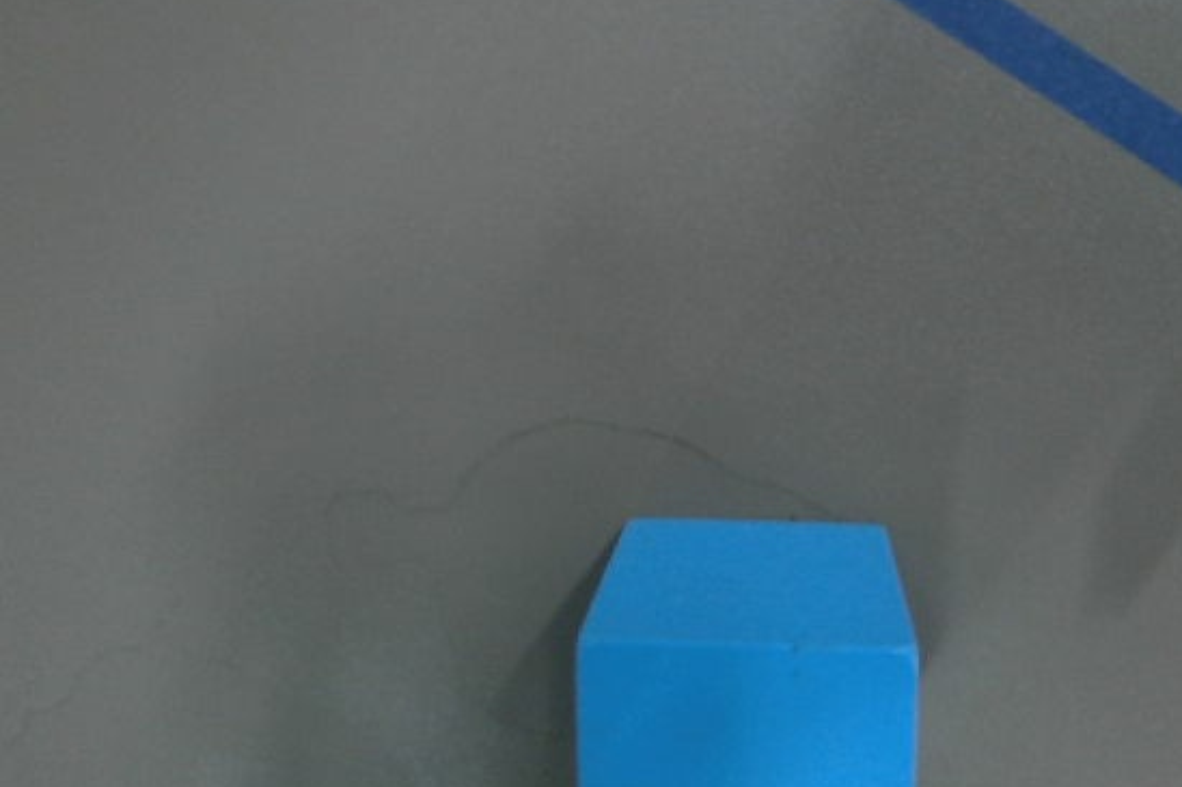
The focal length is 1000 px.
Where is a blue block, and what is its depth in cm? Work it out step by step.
Location: (749, 671)
Edges: (579, 675), (917, 675)
Size in the image = 917 - 579 = 338 px
Physical size: about 4.8 cm
Depth = focal length * physical size / size in the image = 1000 * 4.8 / 338 = 14.2 cm
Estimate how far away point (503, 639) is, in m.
0.195
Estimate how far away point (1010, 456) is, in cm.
18.1
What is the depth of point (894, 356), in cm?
18.1
